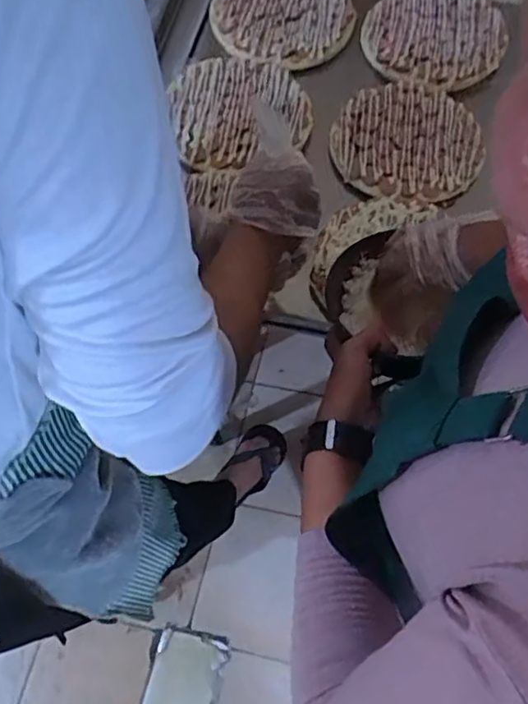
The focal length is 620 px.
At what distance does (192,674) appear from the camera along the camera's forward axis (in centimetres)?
127.9

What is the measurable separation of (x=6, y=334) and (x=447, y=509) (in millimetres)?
264

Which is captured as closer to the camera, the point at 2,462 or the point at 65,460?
the point at 2,462

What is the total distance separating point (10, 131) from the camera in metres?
0.259

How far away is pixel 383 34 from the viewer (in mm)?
921

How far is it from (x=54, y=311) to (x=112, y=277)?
0.038 meters

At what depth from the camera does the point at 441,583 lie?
0.243 m

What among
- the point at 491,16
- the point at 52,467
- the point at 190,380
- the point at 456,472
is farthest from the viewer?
the point at 491,16

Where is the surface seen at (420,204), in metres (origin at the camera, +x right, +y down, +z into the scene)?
(0.200, -0.186, 0.791)

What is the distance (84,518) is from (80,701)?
987mm

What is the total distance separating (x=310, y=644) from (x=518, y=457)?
206 millimetres

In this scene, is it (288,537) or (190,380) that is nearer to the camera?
(190,380)

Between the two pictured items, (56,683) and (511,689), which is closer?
(511,689)

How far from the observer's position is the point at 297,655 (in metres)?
0.365

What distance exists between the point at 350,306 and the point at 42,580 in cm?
35.5

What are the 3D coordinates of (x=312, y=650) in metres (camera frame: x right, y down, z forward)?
(0.029, 0.178, 0.361)

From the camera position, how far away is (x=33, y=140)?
0.866ft

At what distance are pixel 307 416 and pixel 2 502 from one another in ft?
3.719

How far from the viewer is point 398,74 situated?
879 mm

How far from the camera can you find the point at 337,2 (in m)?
0.949

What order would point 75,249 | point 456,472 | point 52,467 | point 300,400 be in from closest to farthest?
point 456,472 → point 75,249 → point 52,467 → point 300,400

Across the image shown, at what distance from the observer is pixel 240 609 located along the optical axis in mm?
1338

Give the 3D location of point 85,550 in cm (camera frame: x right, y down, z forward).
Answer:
(-15.1, 16.9, 52.5)
